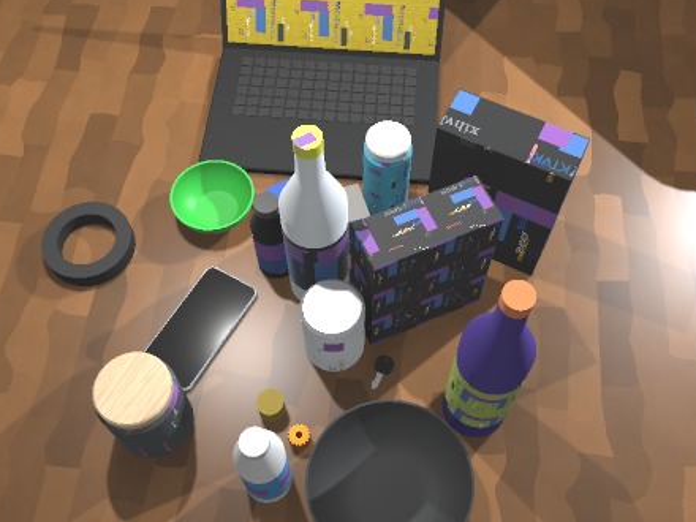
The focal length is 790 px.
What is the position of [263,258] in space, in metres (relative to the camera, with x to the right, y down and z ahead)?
(-0.106, -0.003, 0.989)

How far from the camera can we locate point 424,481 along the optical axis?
35.35 inches

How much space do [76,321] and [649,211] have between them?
2.538 feet

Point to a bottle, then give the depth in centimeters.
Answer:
(313,217), 83.6 centimeters

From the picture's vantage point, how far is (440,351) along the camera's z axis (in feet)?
3.212

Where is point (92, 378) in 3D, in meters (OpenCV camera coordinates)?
(-0.311, 0.143, 0.966)

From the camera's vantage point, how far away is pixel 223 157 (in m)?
1.110

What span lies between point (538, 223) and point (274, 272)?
0.337m

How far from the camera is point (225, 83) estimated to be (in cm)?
117.6

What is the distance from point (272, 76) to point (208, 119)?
120mm

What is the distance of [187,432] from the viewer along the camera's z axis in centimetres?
91.7

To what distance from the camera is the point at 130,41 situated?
1.233 metres

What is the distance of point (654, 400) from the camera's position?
3.102 feet

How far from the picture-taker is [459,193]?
33.56 inches
